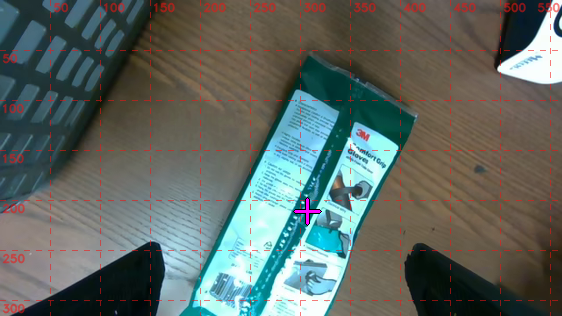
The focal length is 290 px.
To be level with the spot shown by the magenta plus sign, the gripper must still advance 6.2 inches.
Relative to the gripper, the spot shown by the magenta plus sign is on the right.
